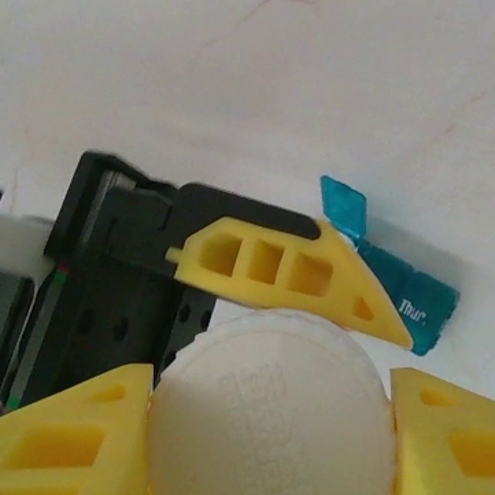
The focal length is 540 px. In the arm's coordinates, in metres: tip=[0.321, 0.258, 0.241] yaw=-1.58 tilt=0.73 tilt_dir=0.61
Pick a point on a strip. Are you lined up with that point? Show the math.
Strip: pixel (405, 295)
Where the gripper would land, going straight down: (274, 398)
Gap right in the picture ≈ -0.027 m (measured parallel to the ground, though from here the point appears right of the landing spot)
Gap up in the picture ≈ 0.007 m
Picture right, in the arm's axes = (cos(yaw), sin(yaw)) = (cos(-1.58), sin(-1.58)) = (-0.009, -1.000)
Picture up, in the arm's axes = (-sin(yaw), cos(yaw)) = (1.000, -0.009)
Move = gap right * picture right + gap up * picture up = -0.027 * (-0.009, -1.000) + 0.007 * (1.000, -0.009) = (0.007, 0.027) m
New position = tip + move = (0.321, 0.258) + (0.007, 0.027) = (0.328, 0.285) m
Distance to move = sqrt(0.007^2 + 0.027^2) = 0.028 m
Lined up (within 0.02 m)? 0.028 >= 0.02, so no
